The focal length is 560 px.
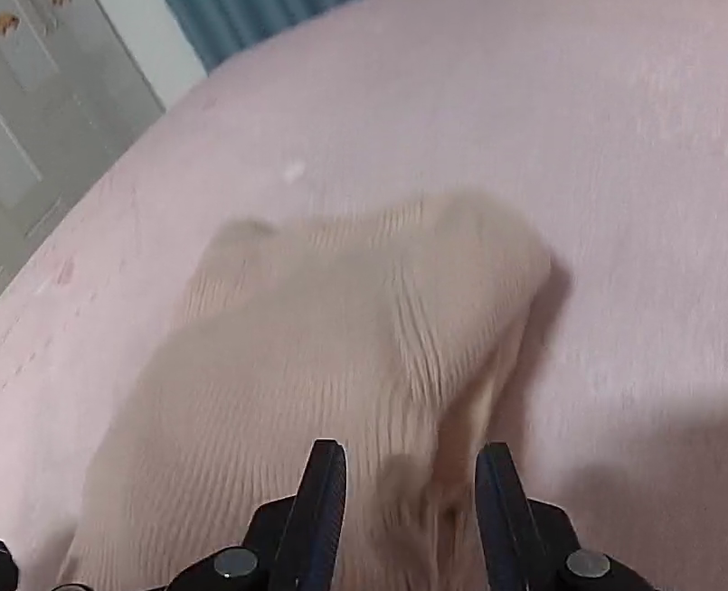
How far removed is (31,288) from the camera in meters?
0.760

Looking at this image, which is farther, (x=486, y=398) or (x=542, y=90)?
(x=542, y=90)

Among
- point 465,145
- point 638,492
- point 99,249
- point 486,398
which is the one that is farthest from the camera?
point 99,249

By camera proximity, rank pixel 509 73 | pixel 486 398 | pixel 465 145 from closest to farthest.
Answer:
pixel 486 398 < pixel 465 145 < pixel 509 73

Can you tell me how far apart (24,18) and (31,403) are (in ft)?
6.794

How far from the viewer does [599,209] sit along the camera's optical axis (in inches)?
12.21

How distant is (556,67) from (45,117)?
6.643ft

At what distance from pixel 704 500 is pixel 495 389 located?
10.4cm

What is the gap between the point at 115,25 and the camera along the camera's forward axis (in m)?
2.204

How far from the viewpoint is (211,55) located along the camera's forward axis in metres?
2.179

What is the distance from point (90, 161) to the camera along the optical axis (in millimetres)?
2043

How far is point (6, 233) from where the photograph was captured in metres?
1.621

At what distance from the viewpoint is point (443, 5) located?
902 mm

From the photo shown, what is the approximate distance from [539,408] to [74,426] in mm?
355

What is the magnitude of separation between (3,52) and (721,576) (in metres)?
2.363

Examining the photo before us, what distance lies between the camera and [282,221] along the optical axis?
483 millimetres

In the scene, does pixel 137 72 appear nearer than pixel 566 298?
No

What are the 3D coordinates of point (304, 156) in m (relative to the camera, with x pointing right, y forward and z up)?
(-0.064, 0.583, 0.147)

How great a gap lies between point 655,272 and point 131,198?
775 millimetres

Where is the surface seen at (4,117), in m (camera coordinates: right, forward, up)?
(-1.317, 1.664, 0.652)

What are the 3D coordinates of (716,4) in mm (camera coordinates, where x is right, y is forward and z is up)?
(392, 482, 339)

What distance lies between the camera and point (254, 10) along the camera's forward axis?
2.033m

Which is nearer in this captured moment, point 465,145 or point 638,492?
point 638,492
